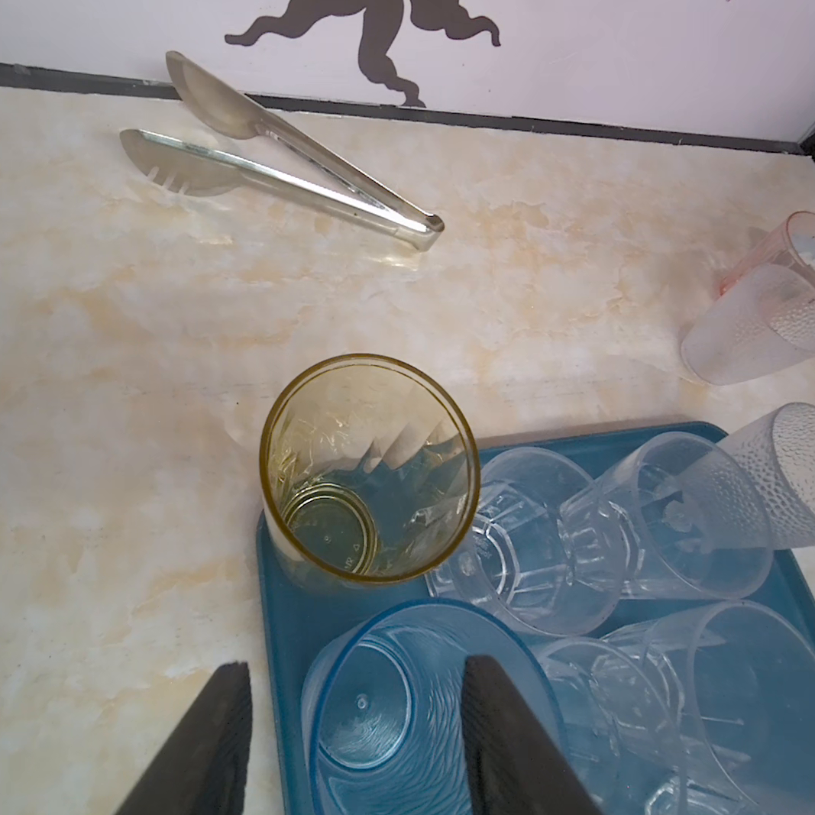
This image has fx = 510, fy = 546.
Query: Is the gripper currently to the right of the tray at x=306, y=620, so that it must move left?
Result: yep
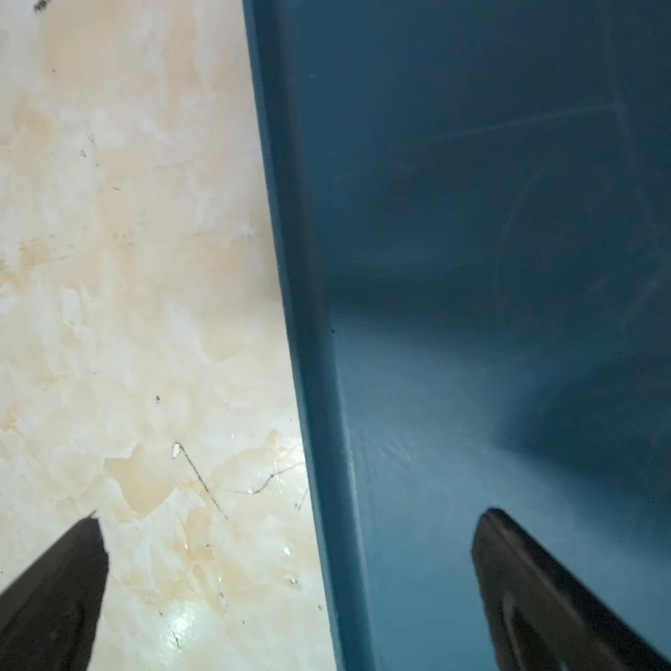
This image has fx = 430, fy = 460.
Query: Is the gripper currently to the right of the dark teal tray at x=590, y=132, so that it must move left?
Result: nope
